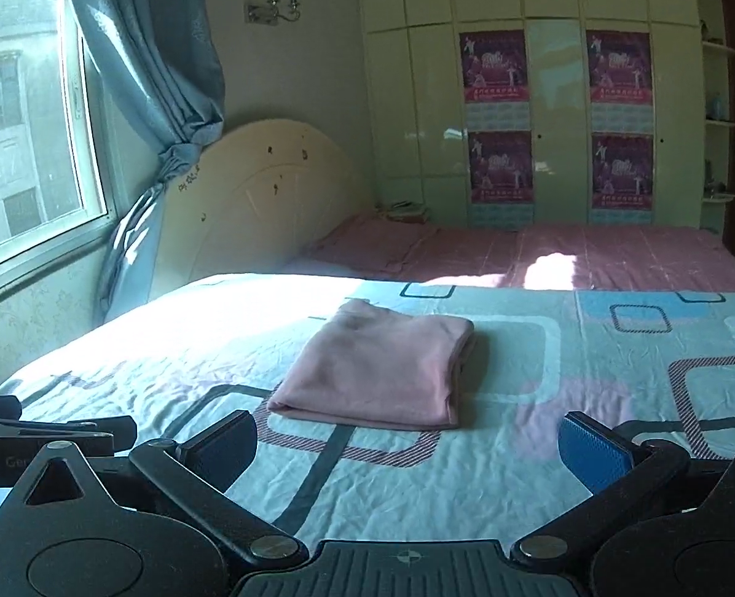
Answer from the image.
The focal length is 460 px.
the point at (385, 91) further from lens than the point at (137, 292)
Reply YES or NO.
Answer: YES
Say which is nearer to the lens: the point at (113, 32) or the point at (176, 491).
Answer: the point at (176, 491)
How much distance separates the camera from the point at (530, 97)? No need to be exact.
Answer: 8 feet
